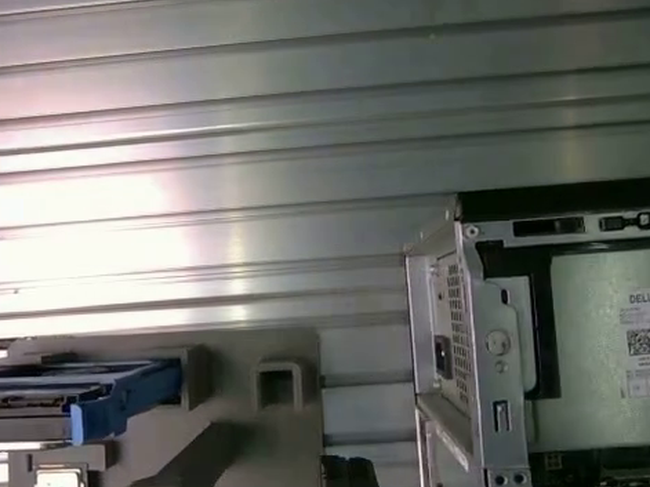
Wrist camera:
(1) The grey holder @ (242, 444) and the disk @ (7, 404): distance? Round it. Reply in plain English.
Solution: A string stretched from the grey holder @ (242, 444) to the disk @ (7, 404) would measure 17 centimetres.
(2) Give me the direct distance from pixel (28, 439) to pixel (439, 54). Round it. Reply in plain English.
Solution: The segment joining pixel (28, 439) and pixel (439, 54) has a length of 34 centimetres.
(3) I want to know how far the disk @ (7, 404) is from the camera. Round it. Reply in plain English.
Solution: The distance from the camera to the disk @ (7, 404) is 22 centimetres.
(4) Can you tell how far the grey holder @ (242, 444) is from the camera? Round it. Reply in plain English.
Solution: The grey holder @ (242, 444) is at a depth of 36 centimetres.
